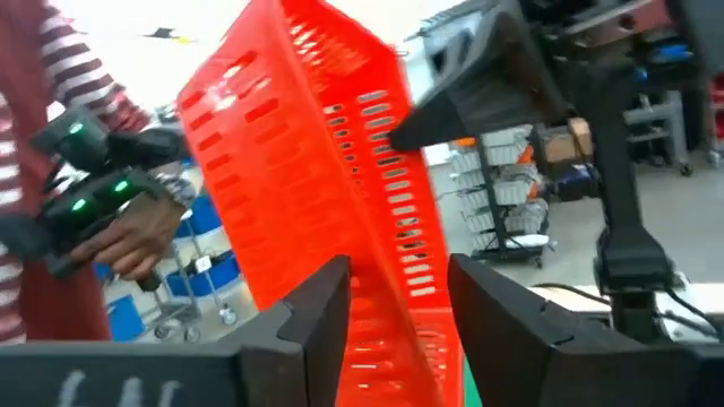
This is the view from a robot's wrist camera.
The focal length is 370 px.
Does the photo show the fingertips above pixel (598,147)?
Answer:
no
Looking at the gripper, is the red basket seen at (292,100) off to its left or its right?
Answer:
left
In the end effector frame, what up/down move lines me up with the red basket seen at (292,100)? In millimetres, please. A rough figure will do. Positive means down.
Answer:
-47
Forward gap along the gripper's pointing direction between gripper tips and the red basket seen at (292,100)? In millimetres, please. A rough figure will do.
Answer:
17
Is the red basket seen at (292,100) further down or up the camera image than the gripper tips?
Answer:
up
